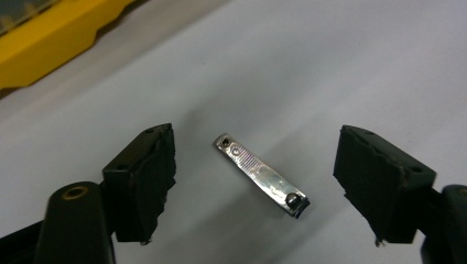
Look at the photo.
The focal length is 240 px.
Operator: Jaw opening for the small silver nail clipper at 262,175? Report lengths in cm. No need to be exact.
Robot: 1
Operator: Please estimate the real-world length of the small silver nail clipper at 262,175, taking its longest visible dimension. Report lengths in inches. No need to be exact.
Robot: 2
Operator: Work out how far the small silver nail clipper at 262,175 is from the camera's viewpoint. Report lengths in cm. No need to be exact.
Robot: 13
